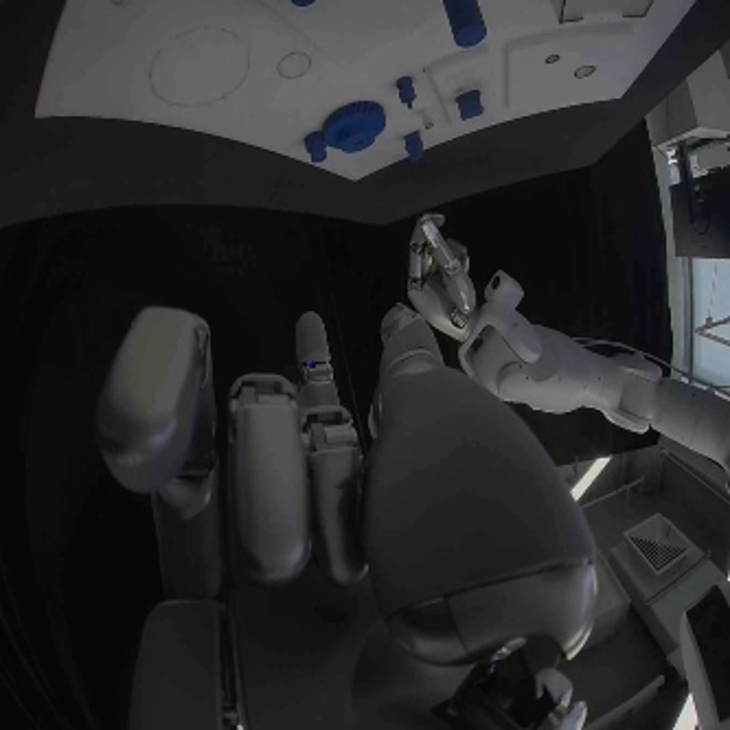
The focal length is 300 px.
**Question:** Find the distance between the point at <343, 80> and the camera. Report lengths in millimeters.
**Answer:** 189 mm

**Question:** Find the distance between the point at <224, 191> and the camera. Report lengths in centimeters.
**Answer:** 31.0 cm

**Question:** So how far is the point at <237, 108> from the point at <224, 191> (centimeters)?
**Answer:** 14.7 cm

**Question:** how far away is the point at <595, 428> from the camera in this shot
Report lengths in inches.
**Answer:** 44.0 in

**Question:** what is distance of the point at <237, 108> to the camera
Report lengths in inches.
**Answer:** 7.1 in

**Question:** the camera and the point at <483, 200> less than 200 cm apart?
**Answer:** yes

